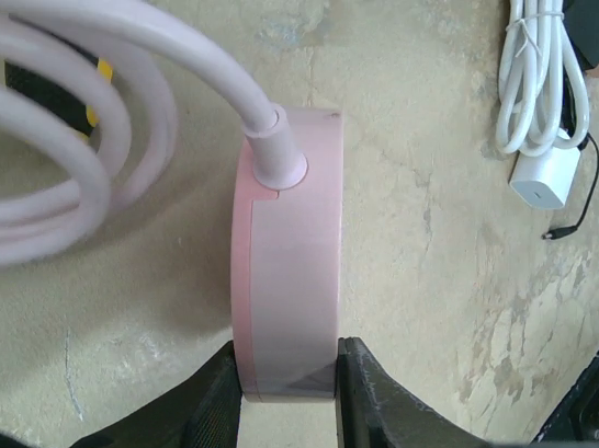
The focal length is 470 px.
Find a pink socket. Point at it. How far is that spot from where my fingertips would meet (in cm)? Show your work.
Where the fingertips would meet: at (296, 344), depth ~ 14.8 cm
Pink socket: at (286, 219), depth ~ 11.4 cm
Forward = object depth - fingertip depth = 11.4 - 14.8 = -3.4 cm
Right of the fingertips ~ -0.1 cm
Down from the fingertips ~ -3.6 cm
Total distance = sqrt(forward**2 + right**2 + down**2) = sqrt((-3.4)**2 + (-0.1)**2 + (-3.6)**2) = 5.0 cm
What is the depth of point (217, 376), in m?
0.107
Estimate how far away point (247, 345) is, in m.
0.117
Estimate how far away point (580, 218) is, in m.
0.399
